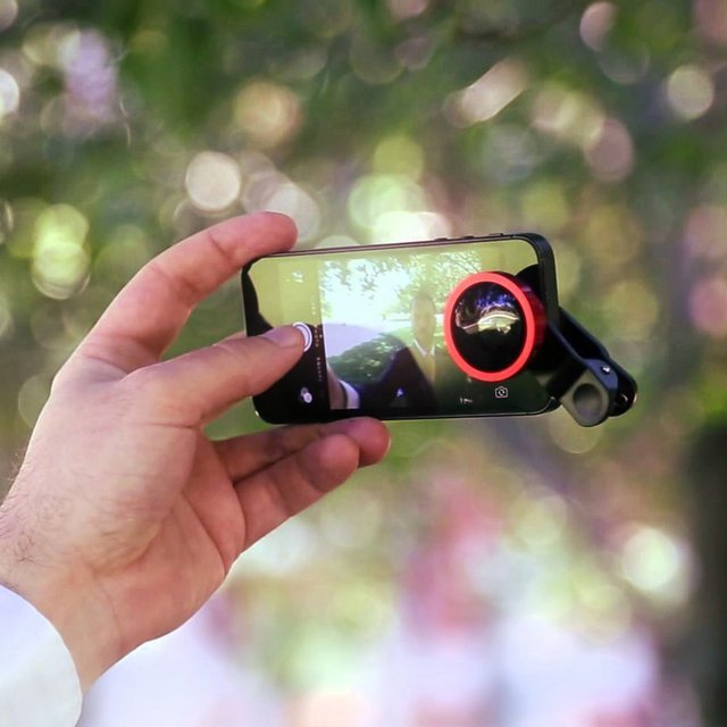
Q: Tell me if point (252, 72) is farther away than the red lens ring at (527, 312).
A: Yes.
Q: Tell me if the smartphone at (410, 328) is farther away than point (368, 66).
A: No.
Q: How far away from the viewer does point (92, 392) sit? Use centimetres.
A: 47.3 cm.
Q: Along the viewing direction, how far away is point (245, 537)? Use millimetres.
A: 542 mm.
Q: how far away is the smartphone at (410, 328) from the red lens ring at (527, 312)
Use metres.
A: 0.063 m.
